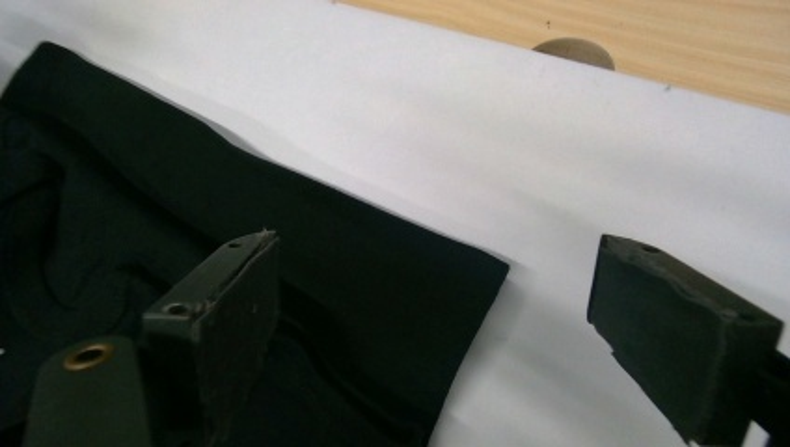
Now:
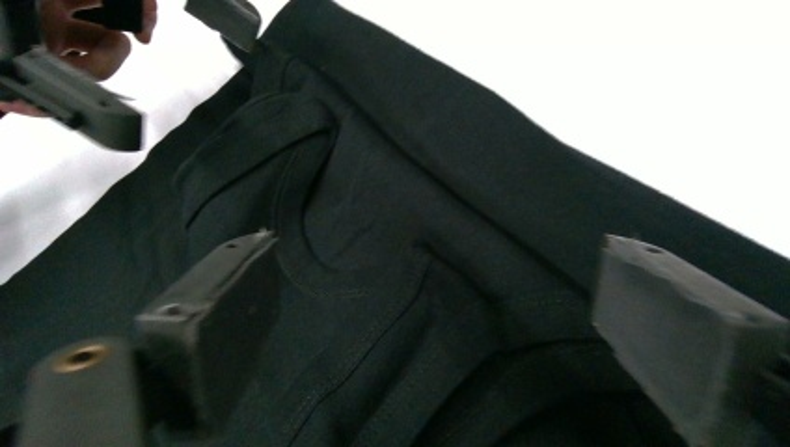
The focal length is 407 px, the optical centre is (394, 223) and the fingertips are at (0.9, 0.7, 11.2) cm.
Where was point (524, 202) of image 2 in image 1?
[233, 214]
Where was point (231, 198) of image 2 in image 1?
out of view
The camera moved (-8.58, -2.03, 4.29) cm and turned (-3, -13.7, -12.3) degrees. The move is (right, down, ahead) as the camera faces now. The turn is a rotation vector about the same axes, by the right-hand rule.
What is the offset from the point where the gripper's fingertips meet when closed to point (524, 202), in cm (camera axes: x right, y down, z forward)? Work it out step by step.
Match in image 1: (233, 214)
Lens distortion: small
With the camera's turn undone = (233, 214) rotated by (3, 13.7, 12.3) degrees = (344, 172)
Shift in x = 344 - 524 = -180 px
Pixels from centre = 344 - 394 = -50 px
Depth = (focal length × move right - pixels from centre × move ahead) / shift = (407 × (-8.58) - (-50) × 4.29) / (-180) = (-3492.06 - (-214.5)) / (-180) = -3277.56 / (-180) = 18.2 cm
Right of the camera = (x - centre x) × depth / focal length = (524 - 394) × 18.2 / 407 = 5.8 cm
Down from the camera = (y - centre y) × depth / focal length = (202 - 223) × 18.2 / 407 = -0.9 cm
From the fingertips = (right, down, depth) - fingertips = (5.8, -0.9, 18.2) - (0.9, 0.7, 11.2) = (4.9, -1.6, 7.0) cm
Between the fingers? no
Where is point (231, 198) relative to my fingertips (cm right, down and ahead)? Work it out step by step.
Match in image 1: out of view, so can't triangulate
Depth by eye ≈ 22.9 cm
Right of the camera = (x - centre x) × depth / focal length = (231 - 394) × 22.9 / 407 = -9.2 cm
Down from the camera = (y - centre y) × depth / focal length = (198 - 223) × 22.9 / 407 = -1.4 cm
From the fingertips = (right, down, depth) - fingertips = (-9.2, -1.4, 22.9) - (0.9, 0.7, 11.2) = (-10.1, -2.1, 11.7) cm
Between the fingers? no
